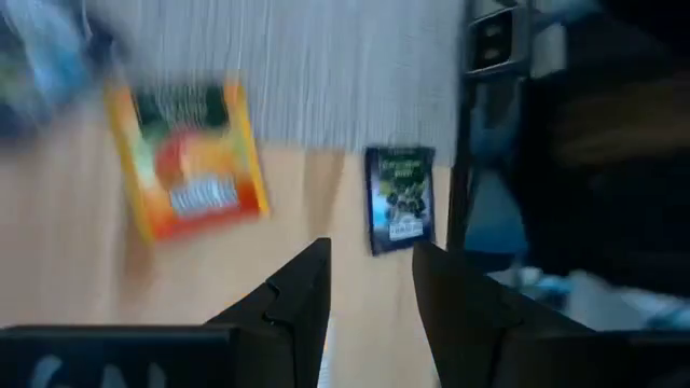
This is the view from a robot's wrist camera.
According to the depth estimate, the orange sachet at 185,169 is 17.2 centimetres from the camera.
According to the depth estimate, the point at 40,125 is 14.2 centimetres from the camera.
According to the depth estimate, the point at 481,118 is 28.4 centimetres from the camera.
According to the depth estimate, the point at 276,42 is 19.6 centimetres from the camera.
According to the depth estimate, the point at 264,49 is 19.3 centimetres from the camera.
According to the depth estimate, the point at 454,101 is 28.2 centimetres from the camera.
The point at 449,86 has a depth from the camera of 27.7 centimetres.
